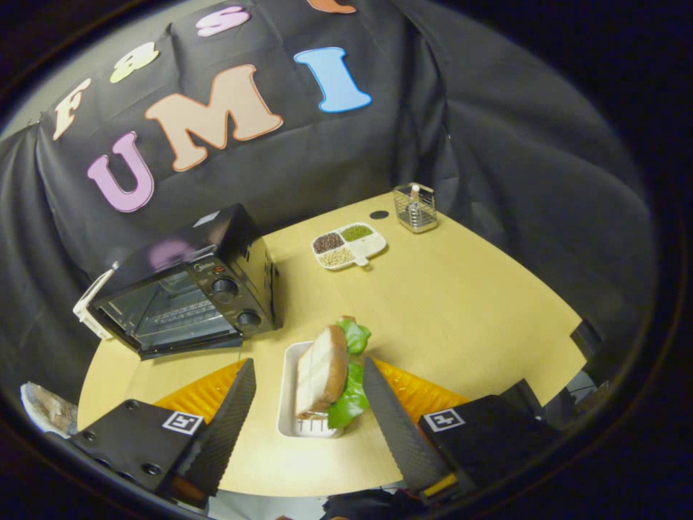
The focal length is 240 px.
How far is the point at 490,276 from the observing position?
0.37 m

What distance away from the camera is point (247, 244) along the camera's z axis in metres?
0.36

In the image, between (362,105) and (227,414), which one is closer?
(227,414)

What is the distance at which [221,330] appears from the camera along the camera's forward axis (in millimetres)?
349

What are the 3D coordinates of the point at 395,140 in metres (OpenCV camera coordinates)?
(0.171, -0.444, 0.670)

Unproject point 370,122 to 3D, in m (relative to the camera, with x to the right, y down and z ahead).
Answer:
(0.091, -0.486, 0.613)

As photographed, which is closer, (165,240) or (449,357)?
(449,357)

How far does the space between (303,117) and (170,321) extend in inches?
27.85

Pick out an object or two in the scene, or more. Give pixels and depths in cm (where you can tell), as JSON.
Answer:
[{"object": "orange ridged mat", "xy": [201, 393], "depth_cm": 7.8}, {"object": "wire mesh holder", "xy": [415, 208]}, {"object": "white handle", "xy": [84, 309]}, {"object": "small white tray", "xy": [288, 404], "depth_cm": 21.8}, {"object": "black toaster oven", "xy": [185, 300], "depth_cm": 44.0}]

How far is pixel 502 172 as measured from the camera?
63.6 centimetres

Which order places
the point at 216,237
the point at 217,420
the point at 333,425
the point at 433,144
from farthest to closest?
the point at 433,144 → the point at 216,237 → the point at 333,425 → the point at 217,420

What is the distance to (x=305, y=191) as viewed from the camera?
69.6 cm

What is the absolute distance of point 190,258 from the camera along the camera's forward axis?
249 mm

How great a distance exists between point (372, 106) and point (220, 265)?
2.253ft

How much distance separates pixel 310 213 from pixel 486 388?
703mm

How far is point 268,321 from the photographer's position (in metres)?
0.33

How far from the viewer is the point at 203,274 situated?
0.851 ft

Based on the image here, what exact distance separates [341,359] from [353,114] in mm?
724
